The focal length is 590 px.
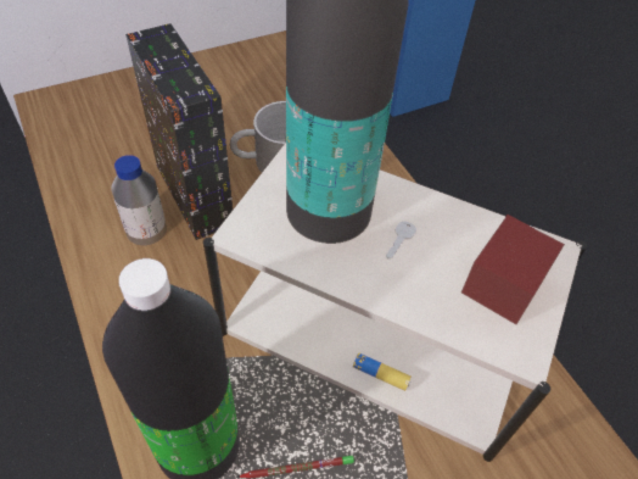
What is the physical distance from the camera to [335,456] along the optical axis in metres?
0.629

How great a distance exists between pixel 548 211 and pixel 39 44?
1.339 meters

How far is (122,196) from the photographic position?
0.721 meters

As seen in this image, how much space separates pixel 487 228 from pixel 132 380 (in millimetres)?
372

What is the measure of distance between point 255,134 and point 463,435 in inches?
18.97

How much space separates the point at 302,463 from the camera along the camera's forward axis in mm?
616

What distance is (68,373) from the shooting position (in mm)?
1313

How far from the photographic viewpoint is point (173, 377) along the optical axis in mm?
420

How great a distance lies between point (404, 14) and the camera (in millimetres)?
416

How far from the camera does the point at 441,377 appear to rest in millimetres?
679

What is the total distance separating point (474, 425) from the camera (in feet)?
2.117

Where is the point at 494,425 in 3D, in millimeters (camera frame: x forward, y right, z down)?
(646, 192, 204)

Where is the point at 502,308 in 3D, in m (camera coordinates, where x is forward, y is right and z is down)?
(0.530, 0.164, 0.062)

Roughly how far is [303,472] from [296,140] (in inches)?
13.64

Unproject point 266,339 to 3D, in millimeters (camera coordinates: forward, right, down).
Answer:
(699, -62, 118)

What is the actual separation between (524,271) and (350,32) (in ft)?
0.830

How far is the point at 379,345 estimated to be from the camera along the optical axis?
0.701m
